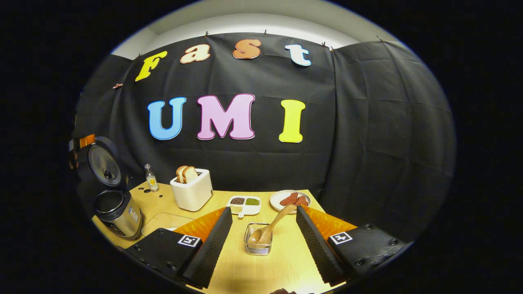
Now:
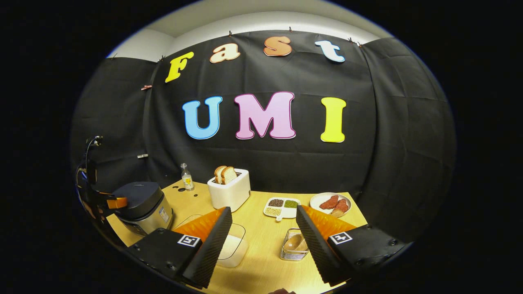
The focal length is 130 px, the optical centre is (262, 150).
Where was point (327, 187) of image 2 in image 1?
[286, 185]
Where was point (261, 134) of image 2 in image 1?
[221, 135]
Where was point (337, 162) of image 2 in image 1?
[295, 161]
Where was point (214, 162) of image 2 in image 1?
[175, 162]
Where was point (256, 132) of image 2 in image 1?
[216, 133]
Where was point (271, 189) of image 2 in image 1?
[230, 187]
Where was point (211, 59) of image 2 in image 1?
[182, 60]
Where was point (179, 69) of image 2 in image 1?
[150, 68]
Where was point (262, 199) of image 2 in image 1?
[224, 197]
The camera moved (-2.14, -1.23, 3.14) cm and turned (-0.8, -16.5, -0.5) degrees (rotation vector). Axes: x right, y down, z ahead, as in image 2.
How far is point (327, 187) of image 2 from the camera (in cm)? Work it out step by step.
Match in image 1: (286, 185)
Lens distortion: too large to triangulate
Depth ≈ 81.6 cm
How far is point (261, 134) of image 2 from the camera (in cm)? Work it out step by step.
Match in image 1: (221, 135)
Lens distortion: small
With the camera's turn undone = (221, 135) rotated by (0.8, 16.5, 0.5) degrees = (260, 134)
Parallax in x = 260 - 261 = -1 px, too small to triangulate
Depth ≈ 81.6 cm
